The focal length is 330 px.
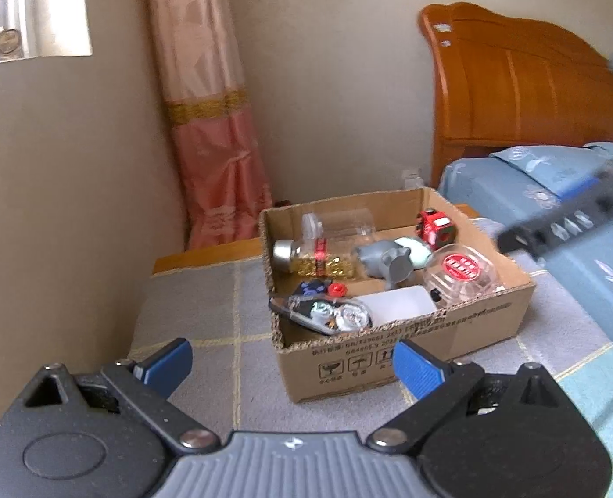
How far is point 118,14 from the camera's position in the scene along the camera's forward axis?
0.45 m

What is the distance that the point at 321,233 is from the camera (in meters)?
0.41

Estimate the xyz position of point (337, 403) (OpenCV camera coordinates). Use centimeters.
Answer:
(2.8, 13.6, 26.4)

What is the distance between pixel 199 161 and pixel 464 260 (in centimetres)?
73.7

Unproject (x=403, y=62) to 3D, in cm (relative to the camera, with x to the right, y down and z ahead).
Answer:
(37.0, -70.9, 105.8)

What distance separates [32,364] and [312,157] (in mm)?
1130

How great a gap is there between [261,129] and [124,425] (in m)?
1.17

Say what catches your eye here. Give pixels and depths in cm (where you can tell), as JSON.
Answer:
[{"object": "blister pack", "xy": [324, 315], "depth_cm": 25.2}, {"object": "grey checked mat", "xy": [209, 313], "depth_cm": 37.2}, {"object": "cardboard box", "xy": [429, 334], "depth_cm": 25.0}, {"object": "white flat case", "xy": [398, 306], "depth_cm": 28.3}, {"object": "clear jar", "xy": [341, 225]}, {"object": "pink curtain", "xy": [218, 146], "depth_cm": 82.0}]

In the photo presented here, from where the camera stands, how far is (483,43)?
0.92 m

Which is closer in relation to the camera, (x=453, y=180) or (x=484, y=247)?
(x=484, y=247)

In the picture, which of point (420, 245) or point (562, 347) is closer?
point (562, 347)

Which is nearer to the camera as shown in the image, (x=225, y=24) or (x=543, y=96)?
(x=225, y=24)

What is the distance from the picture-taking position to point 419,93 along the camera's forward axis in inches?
44.42

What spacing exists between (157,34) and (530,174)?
1.20 meters

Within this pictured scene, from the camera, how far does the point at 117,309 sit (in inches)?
16.63

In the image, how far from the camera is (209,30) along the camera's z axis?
0.63 meters

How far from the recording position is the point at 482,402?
0.08 m

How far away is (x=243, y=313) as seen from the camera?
0.37 meters
